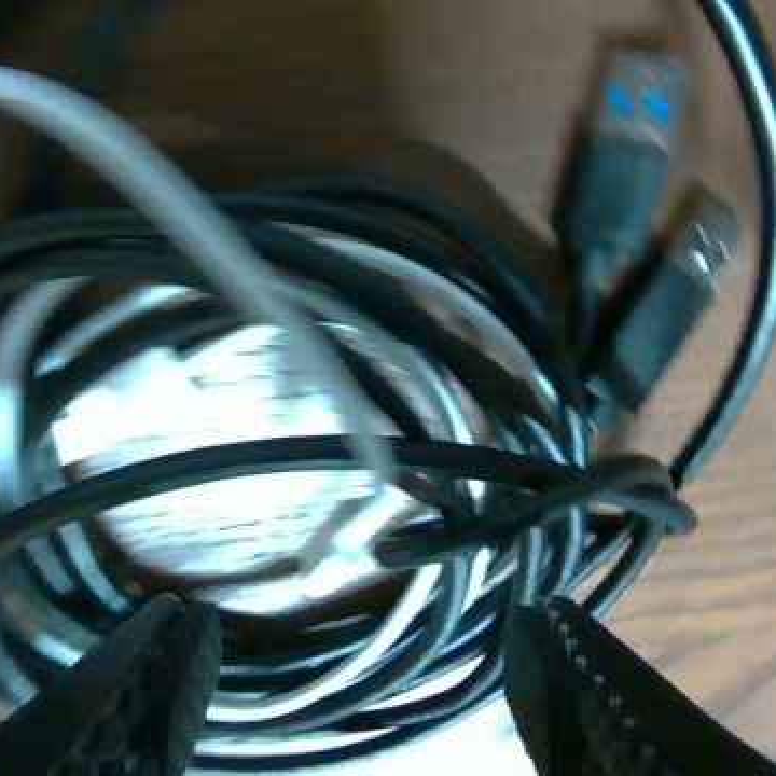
Question: What translation of the gripper, in its own frame, lands the fingertips on the small connector near (x=675, y=292)?
Answer: right: 6.0 cm, then up: 3.0 cm, then forward: 5.6 cm

